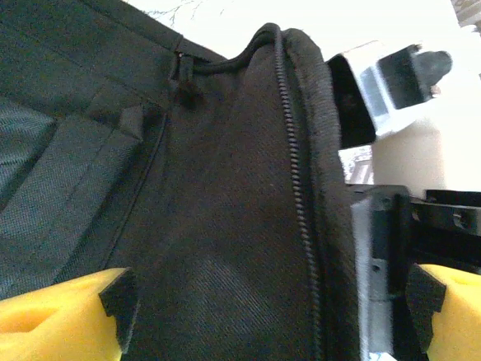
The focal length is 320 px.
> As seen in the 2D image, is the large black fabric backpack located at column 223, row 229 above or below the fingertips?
Above
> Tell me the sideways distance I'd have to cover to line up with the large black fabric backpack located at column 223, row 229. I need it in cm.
Left 1.7cm
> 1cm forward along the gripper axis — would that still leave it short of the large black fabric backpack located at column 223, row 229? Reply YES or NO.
YES
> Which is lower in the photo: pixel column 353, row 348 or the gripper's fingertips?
Pixel column 353, row 348
